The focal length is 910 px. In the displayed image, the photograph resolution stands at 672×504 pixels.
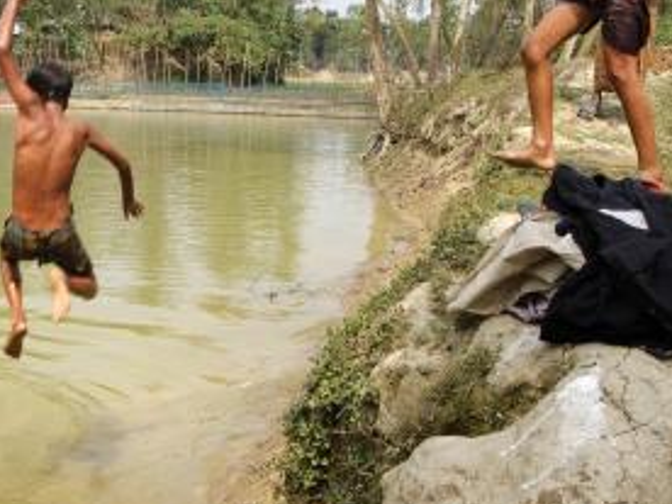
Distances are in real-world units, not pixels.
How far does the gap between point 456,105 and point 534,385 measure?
43.3 ft

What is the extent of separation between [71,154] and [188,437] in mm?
2861

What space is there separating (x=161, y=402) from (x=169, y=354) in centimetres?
117

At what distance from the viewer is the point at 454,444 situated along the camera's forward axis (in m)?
3.41

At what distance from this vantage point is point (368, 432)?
454cm

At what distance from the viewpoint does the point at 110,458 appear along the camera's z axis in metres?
6.81

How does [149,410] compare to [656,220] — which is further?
[149,410]

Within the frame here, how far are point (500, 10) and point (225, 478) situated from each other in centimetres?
2515

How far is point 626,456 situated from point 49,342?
23.7 feet

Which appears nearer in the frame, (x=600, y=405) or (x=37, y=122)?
(x=600, y=405)

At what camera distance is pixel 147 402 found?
7.87 meters

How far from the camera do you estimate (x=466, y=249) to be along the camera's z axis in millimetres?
5475

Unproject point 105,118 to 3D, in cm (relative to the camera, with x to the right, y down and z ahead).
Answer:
(-1045, -605, 3980)

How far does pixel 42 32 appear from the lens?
166ft

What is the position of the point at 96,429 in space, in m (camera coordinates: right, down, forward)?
(-1.96, 1.44, 7.33)

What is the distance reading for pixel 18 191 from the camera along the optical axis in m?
5.09

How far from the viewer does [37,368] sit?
852cm

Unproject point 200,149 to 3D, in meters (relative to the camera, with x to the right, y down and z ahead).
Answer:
(-4.12, -3.10, 26.97)

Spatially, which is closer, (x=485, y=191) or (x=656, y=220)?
(x=656, y=220)

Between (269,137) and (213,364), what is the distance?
79.6 ft

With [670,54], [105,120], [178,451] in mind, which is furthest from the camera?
[105,120]

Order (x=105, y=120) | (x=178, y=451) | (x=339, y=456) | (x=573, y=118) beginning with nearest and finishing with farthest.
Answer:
(x=339, y=456), (x=178, y=451), (x=573, y=118), (x=105, y=120)

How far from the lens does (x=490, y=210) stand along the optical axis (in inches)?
260
